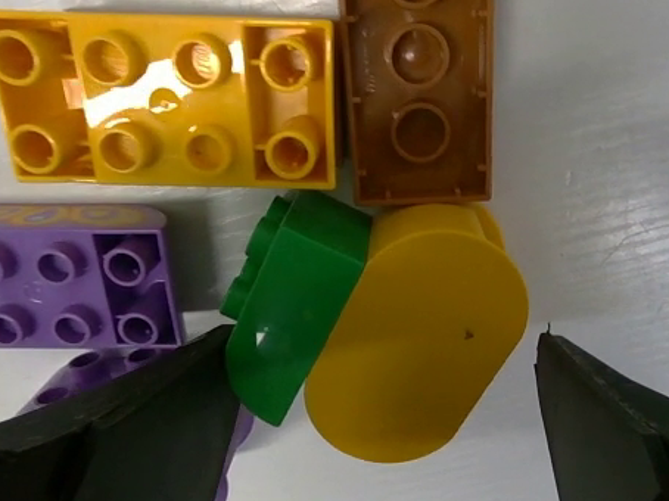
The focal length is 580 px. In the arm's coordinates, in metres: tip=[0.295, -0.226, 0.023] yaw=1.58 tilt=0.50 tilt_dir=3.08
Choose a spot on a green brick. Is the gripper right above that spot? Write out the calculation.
Green brick: at (291, 304)
Where the gripper would land: (387, 344)
Offset right in the picture ~ -0.020 m
Offset up in the picture ~ 0.021 m
Picture right, in the arm's axes = (cos(yaw), sin(yaw)) = (cos(1.58), sin(1.58)) = (-0.009, 1.000)
Picture up, in the arm's axes = (-sin(yaw), cos(yaw)) = (-1.000, -0.009)
Move = offset right * picture right + offset up * picture up = -0.020 * (-0.009, 1.000) + 0.021 * (-1.000, -0.009) = (-0.021, -0.020) m
Target = tip + move = (0.295, -0.226) + (-0.021, -0.020) = (0.274, -0.246) m
Length of the move = sqrt((-0.021)**2 + (-0.020)**2) = 0.029 m
Lined up (within 0.02 m)? 0.029 >= 0.02, so no
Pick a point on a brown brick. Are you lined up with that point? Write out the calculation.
Brown brick: at (414, 61)
Where the gripper would land: (387, 344)
Offset right in the picture ~ 0.007 m
Offset up in the picture ~ 0.068 m
Picture right, in the arm's axes = (cos(yaw), sin(yaw)) = (cos(1.58), sin(1.58)) = (-0.009, 1.000)
Picture up, in the arm's axes = (-sin(yaw), cos(yaw)) = (-1.000, -0.009)
Move = offset right * picture right + offset up * picture up = 0.007 * (-0.009, 1.000) + 0.068 * (-1.000, -0.009) = (-0.068, 0.006) m
Target = tip + move = (0.295, -0.226) + (-0.068, 0.006) = (0.227, -0.220) m
Length of the move = sqrt((-0.068)**2 + 0.006**2) = 0.068 m
Lined up (within 0.02 m)? 0.068 >= 0.02, so no
